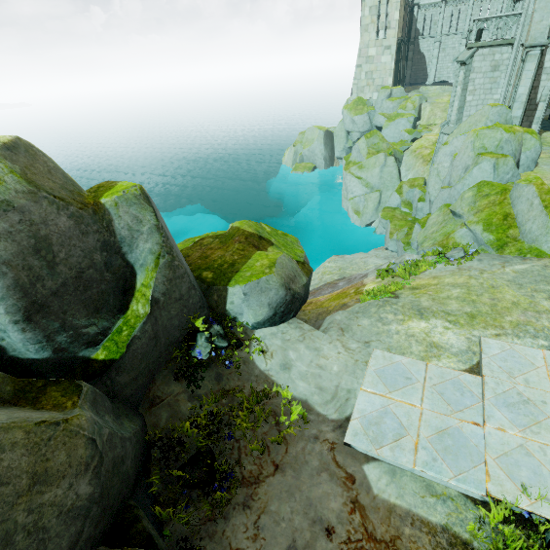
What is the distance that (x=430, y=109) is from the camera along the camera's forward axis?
3846cm

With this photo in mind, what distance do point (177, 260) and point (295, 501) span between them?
4.52 meters

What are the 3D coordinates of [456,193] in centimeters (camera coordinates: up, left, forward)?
(418, -929, 1563)

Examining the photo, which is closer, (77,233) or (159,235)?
(77,233)

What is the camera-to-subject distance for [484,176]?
14369mm

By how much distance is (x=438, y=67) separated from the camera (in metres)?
48.8

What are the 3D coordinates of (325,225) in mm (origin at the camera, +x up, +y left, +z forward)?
(5345, -5521, 33453)

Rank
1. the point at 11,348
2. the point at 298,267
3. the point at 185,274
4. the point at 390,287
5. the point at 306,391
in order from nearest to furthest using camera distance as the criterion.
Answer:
the point at 11,348
the point at 185,274
the point at 306,391
the point at 298,267
the point at 390,287

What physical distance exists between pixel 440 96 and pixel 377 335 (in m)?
51.8

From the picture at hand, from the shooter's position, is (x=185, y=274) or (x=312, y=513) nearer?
(x=312, y=513)

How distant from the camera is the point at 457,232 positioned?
43.9 ft

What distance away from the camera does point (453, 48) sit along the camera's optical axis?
47.0 m

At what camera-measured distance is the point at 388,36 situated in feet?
131

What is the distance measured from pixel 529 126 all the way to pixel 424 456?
973 inches

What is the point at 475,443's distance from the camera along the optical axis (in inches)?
201

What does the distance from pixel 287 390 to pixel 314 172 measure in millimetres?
45264

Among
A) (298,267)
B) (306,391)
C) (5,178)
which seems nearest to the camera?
(5,178)

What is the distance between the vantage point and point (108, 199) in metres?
5.20

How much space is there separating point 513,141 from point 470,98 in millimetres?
10065

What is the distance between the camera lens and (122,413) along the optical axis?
5.01 meters

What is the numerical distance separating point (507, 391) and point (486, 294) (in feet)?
11.6

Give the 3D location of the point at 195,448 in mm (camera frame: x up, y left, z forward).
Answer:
(-3028, 1383, 5473)

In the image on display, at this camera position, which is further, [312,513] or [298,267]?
[298,267]
